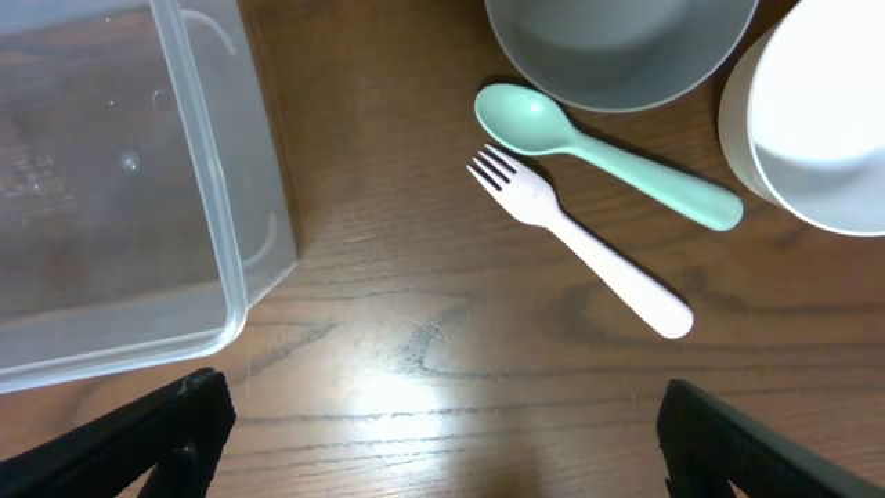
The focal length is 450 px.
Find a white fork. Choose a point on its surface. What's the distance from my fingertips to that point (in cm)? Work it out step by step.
Where the fingertips would meet: pixel (437, 412), depth ~ 9.5 cm
White fork: pixel (520, 191), depth ~ 24.8 cm
Forward = object depth - fingertip depth = 24.8 - 9.5 = 15.3 cm
Right of the fingertips ~ 4.5 cm
Down from the fingertips ~ -6.5 cm
Straight-line distance = sqrt(forward**2 + right**2 + down**2) = sqrt(15.3**2 + 4.5**2 + (-6.5)**2) = 17.2 cm
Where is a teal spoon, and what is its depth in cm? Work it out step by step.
Position in the image: (520, 116)
Opposite edges: (477, 96), (734, 225)
Size in pixels = sqrt((734 - 477)**2 + (225 - 96)**2) = 288 px
Actual size ~ 15.9 cm
Distance = focal length * actual size / size in pixels = 450 * 15.9 / 288 = 24.8 cm
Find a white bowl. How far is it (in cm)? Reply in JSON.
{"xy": [804, 97], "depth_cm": 23.9}
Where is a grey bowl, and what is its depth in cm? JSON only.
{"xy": [616, 54], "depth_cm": 23.9}
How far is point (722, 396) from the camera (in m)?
0.270
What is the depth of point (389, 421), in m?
0.282
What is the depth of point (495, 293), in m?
0.265
